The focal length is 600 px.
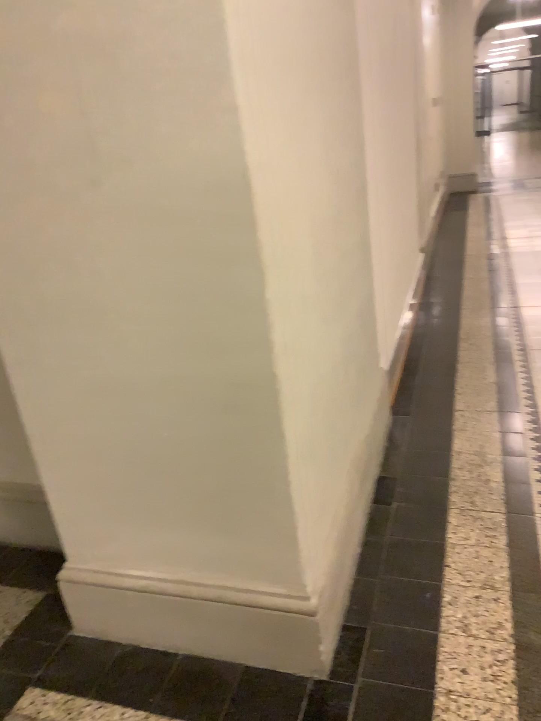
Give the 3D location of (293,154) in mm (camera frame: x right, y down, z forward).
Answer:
(68, -568, 1723)

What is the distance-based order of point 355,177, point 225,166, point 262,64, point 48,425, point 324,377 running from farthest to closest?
point 355,177, point 324,377, point 48,425, point 262,64, point 225,166

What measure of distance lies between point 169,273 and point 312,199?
79 centimetres

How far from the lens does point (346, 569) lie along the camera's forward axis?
2.02 meters

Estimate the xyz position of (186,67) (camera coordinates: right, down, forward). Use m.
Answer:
(-0.16, -0.55, 1.15)

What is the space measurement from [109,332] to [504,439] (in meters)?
1.93

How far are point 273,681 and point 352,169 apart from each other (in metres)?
2.14

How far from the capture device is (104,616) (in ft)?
6.03

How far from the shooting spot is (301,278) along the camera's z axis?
5.85 ft

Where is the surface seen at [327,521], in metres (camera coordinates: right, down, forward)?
(0.19, 0.55, 1.96)

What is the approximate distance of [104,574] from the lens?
1.78 metres

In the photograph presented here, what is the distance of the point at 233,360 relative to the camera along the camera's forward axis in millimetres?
1379

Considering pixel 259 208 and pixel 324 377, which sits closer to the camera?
pixel 259 208

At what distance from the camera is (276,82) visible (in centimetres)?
155

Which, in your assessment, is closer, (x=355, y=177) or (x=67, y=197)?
(x=67, y=197)

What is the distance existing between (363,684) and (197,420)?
86 cm

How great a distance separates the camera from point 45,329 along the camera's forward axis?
150 cm

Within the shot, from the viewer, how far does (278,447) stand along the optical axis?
1.47 m

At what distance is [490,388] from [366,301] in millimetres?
811

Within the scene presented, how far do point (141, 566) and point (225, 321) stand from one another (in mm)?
839

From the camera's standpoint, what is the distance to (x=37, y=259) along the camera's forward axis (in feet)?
4.67

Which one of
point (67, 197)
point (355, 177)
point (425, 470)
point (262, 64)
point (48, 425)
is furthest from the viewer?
point (355, 177)
